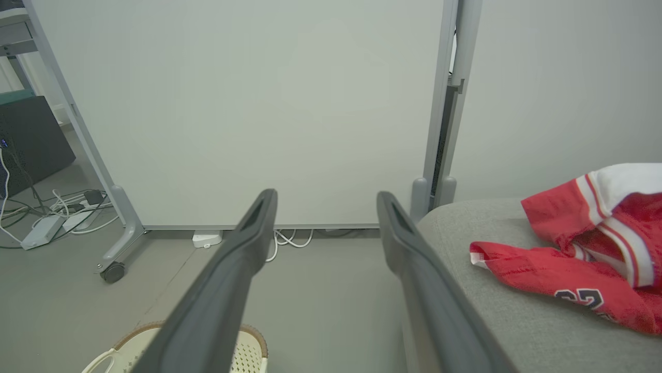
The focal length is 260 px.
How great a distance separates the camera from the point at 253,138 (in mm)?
690

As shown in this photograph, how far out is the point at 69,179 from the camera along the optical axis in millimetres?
1408

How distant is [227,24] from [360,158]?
1.482 ft

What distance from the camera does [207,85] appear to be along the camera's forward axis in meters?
0.624

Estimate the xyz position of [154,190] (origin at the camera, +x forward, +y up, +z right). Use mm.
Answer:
(802, -18, -564)

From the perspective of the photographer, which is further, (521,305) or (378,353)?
(378,353)

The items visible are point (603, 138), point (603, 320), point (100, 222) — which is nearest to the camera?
point (603, 320)

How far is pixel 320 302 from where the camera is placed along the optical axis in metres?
0.673

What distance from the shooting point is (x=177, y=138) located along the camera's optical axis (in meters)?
0.702

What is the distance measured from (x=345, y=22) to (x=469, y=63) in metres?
0.297

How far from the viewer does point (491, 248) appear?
11.19 inches

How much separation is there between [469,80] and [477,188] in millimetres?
313

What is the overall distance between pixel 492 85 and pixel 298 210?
2.029ft

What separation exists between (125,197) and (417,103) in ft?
3.112

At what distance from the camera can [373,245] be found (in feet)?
2.765

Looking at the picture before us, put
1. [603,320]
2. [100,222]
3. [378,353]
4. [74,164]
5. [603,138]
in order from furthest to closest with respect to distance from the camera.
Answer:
[74,164] > [100,222] > [603,138] > [378,353] > [603,320]

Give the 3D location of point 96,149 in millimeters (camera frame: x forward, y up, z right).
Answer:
(738, 107, -704)

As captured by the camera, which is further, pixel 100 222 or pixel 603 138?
pixel 100 222

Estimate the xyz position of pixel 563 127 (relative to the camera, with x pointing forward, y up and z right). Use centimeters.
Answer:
(61.4, 14.6, 59.6)

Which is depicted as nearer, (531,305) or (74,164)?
(531,305)

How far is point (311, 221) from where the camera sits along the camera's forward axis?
0.827 metres

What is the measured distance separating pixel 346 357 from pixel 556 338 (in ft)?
1.469

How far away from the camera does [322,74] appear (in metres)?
0.597
